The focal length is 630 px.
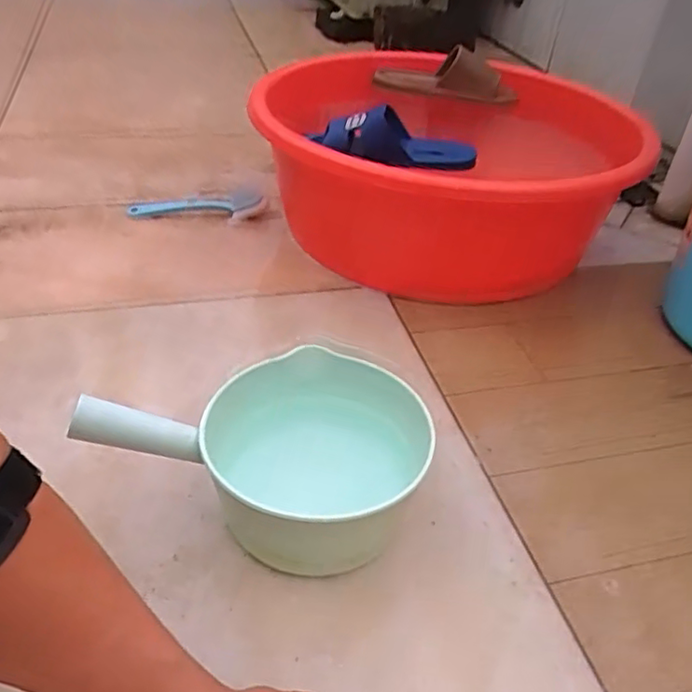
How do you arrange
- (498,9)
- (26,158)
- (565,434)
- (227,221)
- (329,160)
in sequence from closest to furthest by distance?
1. (565,434)
2. (329,160)
3. (227,221)
4. (26,158)
5. (498,9)

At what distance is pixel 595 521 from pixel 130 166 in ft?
4.220

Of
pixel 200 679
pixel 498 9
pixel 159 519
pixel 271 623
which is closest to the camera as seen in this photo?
pixel 200 679

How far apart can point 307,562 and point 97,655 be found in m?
0.244

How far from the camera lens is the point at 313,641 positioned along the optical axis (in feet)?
1.643

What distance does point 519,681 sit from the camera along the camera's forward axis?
19.23 inches

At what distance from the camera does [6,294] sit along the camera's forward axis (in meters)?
0.850

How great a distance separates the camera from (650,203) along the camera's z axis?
47.60 inches

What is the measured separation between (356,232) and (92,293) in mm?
376

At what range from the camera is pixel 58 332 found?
2.627 ft

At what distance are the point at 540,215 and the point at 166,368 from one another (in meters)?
0.489

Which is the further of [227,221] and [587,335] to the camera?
[227,221]

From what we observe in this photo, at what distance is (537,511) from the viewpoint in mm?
613

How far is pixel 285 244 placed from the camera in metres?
0.993

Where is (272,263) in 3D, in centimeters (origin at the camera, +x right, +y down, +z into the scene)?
(-11.0, -12.4, 95.1)

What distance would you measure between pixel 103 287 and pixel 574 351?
63.2 centimetres

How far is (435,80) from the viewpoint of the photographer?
43.33 inches

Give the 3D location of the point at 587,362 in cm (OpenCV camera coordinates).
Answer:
(29.8, 2.0, 78.2)

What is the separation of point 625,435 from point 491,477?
0.551 ft

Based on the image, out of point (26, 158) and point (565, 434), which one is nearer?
point (565, 434)

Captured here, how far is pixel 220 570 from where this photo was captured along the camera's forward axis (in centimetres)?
54.7

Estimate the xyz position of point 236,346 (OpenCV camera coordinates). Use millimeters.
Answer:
(-137, 1, 793)

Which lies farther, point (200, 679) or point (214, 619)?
point (214, 619)
